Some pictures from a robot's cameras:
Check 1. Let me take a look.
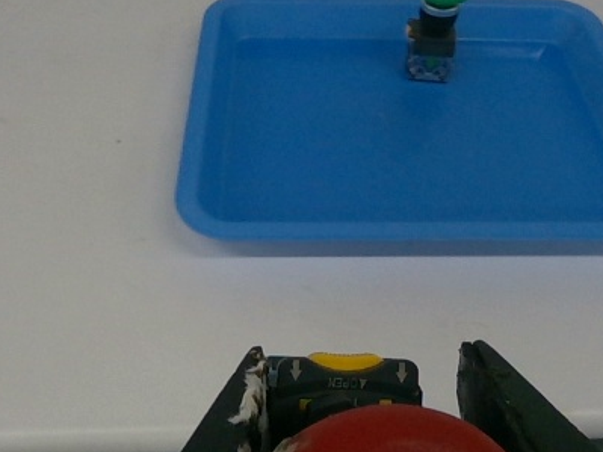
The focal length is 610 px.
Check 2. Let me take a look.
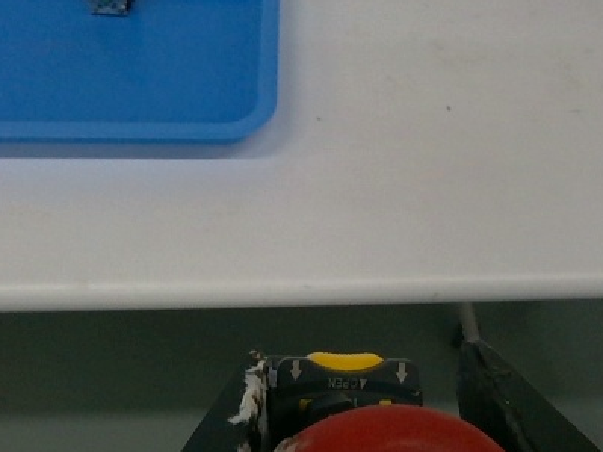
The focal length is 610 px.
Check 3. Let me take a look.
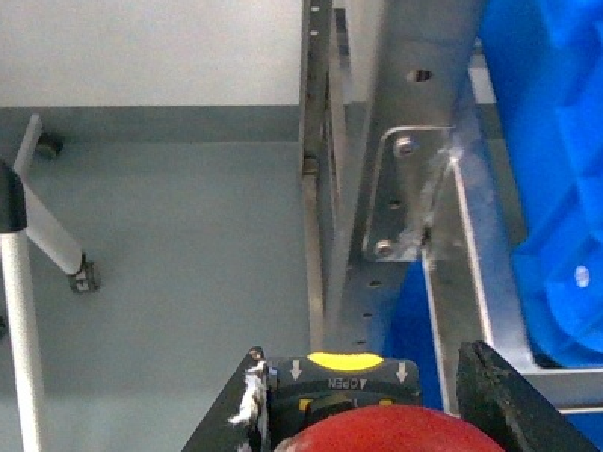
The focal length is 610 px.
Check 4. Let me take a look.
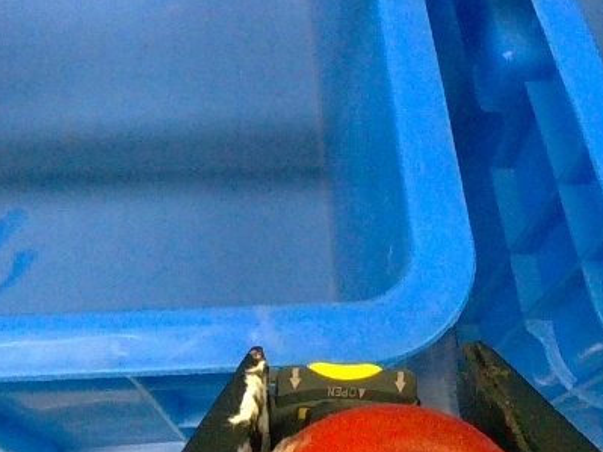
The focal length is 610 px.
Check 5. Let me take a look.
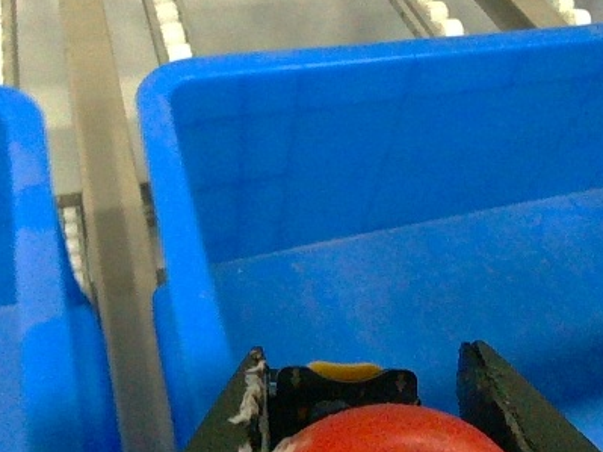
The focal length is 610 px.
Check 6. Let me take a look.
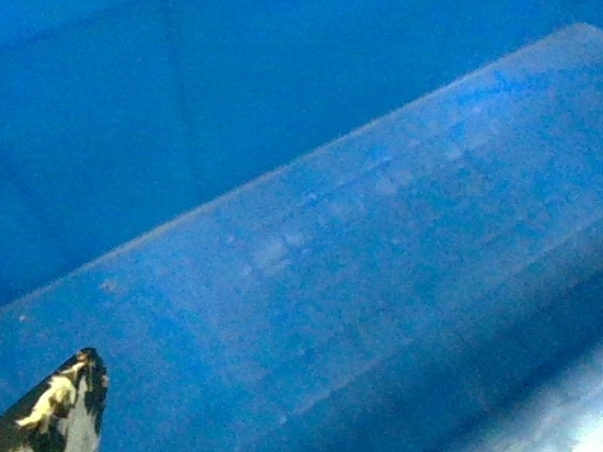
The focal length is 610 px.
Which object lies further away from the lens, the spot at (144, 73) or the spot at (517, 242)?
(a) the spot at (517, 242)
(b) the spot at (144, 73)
(a) the spot at (517, 242)
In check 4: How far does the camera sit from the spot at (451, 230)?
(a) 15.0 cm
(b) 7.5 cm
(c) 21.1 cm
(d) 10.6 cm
(a) 15.0 cm
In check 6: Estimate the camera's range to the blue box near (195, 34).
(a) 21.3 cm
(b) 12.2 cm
(a) 21.3 cm
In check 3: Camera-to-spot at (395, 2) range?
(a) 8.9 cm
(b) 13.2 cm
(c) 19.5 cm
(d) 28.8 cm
(d) 28.8 cm
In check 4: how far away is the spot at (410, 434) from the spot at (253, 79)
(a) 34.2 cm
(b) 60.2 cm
(a) 34.2 cm
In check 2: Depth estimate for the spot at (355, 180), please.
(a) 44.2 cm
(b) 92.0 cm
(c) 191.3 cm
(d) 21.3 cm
(a) 44.2 cm
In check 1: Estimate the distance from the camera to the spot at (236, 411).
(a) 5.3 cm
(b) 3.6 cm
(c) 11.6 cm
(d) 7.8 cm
(d) 7.8 cm
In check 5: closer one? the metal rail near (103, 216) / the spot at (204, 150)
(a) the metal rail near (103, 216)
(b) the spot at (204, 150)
(b) the spot at (204, 150)
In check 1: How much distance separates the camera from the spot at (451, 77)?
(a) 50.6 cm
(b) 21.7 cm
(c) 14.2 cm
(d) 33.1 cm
(a) 50.6 cm
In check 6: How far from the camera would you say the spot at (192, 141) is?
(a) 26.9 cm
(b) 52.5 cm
(a) 26.9 cm
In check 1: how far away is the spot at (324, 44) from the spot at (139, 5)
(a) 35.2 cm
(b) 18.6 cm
(b) 18.6 cm
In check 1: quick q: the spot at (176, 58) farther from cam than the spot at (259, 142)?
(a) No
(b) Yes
(b) Yes
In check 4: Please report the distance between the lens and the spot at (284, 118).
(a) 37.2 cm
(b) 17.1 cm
(a) 37.2 cm
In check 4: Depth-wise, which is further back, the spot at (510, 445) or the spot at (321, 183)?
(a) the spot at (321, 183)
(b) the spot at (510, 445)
(a) the spot at (321, 183)
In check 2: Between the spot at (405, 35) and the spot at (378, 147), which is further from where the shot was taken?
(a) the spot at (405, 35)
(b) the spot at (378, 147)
(a) the spot at (405, 35)
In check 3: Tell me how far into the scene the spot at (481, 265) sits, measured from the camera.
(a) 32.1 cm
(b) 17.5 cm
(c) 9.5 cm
(a) 32.1 cm
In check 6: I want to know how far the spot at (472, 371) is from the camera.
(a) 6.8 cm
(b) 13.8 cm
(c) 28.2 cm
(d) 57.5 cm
(c) 28.2 cm
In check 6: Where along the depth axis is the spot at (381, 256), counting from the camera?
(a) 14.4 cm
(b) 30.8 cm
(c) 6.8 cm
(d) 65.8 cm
(b) 30.8 cm
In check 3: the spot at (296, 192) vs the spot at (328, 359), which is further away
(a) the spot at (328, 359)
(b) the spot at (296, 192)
(b) the spot at (296, 192)
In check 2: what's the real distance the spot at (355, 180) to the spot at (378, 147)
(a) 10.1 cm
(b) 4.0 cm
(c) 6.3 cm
(b) 4.0 cm
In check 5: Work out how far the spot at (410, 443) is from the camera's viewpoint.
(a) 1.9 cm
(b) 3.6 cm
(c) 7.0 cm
(c) 7.0 cm
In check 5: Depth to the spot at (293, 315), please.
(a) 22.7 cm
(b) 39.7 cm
(b) 39.7 cm
